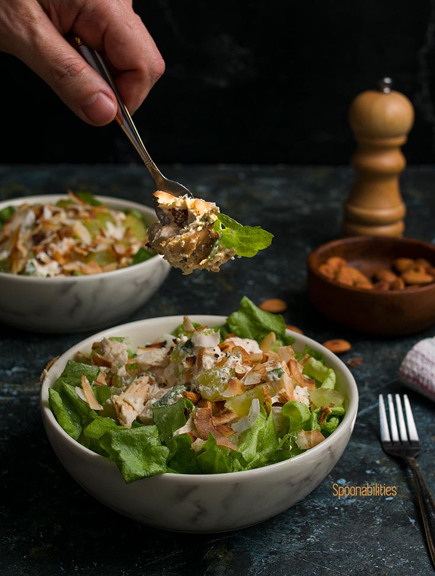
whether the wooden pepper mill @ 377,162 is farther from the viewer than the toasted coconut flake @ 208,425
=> yes
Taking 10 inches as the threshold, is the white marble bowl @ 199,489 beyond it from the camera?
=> yes
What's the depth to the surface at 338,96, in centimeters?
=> ~126.0 centimeters
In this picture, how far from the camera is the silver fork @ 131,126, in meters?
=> ~0.709 meters
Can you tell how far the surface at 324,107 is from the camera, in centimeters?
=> ~126.8 centimeters
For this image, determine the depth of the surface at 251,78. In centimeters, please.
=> ~125.2 centimeters
